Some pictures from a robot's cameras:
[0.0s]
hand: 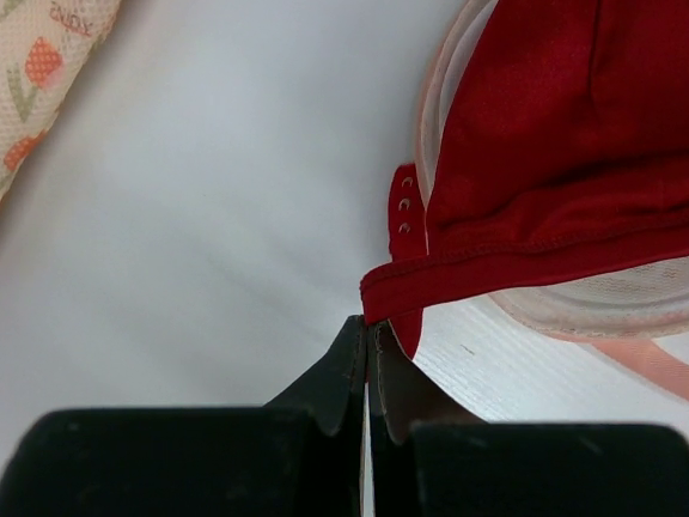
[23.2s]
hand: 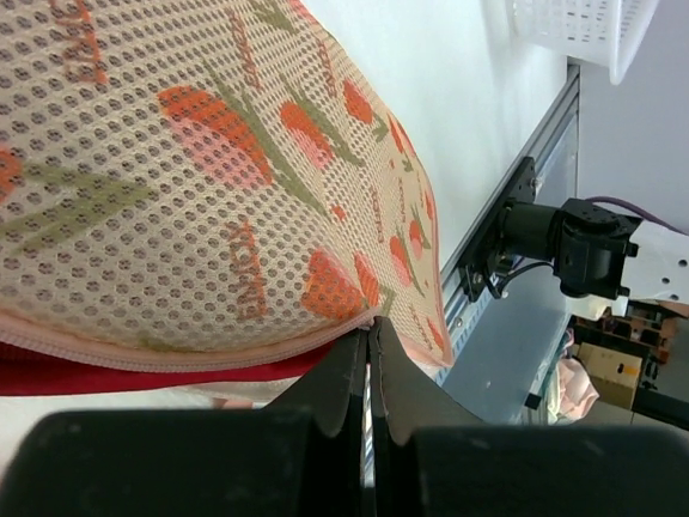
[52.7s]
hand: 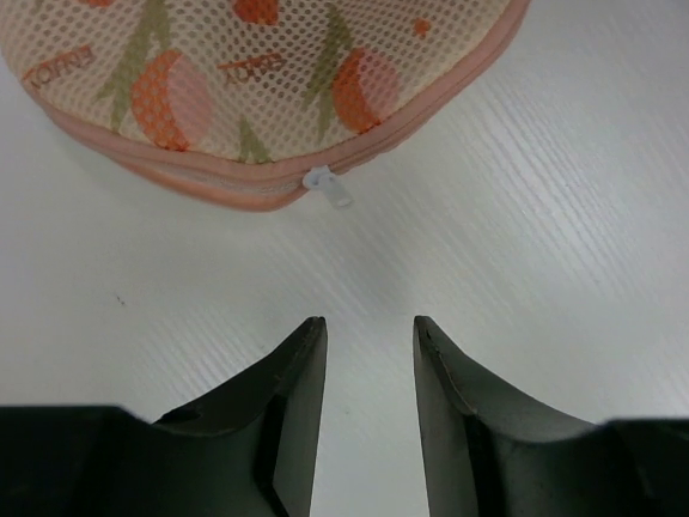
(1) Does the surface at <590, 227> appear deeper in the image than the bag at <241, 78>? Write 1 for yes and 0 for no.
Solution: 1
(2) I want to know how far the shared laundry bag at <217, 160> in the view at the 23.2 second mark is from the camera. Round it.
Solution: I'd estimate 4 in.
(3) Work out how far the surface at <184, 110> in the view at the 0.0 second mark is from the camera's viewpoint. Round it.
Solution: I'd say 9 in.
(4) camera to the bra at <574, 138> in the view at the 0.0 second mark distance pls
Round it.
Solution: Somewhere near 7 in.
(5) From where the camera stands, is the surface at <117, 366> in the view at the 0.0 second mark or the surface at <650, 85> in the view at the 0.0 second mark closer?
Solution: Closer: the surface at <650, 85> in the view at the 0.0 second mark
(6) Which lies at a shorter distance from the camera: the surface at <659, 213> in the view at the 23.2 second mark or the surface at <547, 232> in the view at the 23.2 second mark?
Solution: I'd say the surface at <547, 232> in the view at the 23.2 second mark.
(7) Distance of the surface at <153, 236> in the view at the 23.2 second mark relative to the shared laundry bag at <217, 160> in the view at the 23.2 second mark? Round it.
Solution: They're about 1 in apart.
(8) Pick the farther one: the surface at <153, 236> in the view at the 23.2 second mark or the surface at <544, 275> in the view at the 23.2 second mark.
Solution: The surface at <544, 275> in the view at the 23.2 second mark.
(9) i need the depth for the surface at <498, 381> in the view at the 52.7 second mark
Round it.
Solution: I'd say 4 in.
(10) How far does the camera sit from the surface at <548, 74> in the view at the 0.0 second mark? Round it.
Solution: Depth: 7 in.
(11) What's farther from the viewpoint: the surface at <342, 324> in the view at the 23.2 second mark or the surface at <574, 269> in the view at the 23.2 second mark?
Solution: It would be the surface at <574, 269> in the view at the 23.2 second mark.
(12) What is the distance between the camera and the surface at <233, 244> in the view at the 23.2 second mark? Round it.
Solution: Looks like 4 in.
